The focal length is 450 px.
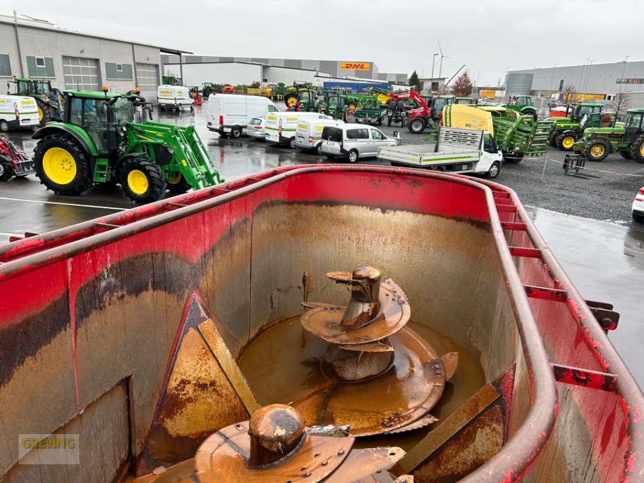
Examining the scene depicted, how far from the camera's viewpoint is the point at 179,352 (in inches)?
149

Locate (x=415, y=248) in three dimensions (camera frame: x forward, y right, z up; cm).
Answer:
(617, 127, -9)

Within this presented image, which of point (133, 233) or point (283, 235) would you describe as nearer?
point (133, 233)

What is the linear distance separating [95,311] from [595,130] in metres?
26.8

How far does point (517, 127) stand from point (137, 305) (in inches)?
816

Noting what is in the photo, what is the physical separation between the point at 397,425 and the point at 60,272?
2.96 meters

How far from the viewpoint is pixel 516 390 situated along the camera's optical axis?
259 cm

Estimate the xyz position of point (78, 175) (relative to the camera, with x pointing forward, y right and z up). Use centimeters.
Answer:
(1134, -606, 163)

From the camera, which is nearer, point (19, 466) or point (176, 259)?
point (19, 466)

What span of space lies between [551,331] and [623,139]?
25.2 m

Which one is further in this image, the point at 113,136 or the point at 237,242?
the point at 113,136

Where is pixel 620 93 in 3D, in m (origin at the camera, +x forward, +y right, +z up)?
(46.72, 30.69, 15.17)

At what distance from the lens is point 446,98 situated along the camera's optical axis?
1232 inches

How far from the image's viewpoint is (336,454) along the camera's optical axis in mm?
2410

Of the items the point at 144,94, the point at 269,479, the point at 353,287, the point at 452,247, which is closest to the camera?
the point at 269,479

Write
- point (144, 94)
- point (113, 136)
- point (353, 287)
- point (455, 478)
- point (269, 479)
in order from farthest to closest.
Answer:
point (144, 94) → point (113, 136) → point (353, 287) → point (455, 478) → point (269, 479)

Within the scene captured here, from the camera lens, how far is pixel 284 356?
17.3 ft

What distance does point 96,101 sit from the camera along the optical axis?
11.0m

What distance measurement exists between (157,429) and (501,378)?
8.51 ft

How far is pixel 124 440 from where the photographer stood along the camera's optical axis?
3320 mm

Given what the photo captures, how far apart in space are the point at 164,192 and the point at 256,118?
45.0ft

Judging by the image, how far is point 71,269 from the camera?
9.21ft

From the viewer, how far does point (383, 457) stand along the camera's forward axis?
7.88 feet
